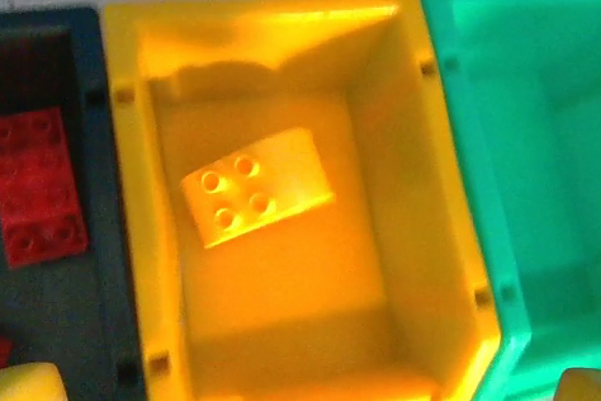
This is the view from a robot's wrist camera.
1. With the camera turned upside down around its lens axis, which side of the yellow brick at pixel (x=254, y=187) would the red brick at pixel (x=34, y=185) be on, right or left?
Right.
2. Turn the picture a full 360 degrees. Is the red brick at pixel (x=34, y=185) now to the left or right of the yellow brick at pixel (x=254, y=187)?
Left.
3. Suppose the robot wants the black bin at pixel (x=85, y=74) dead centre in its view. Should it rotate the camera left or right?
Left.
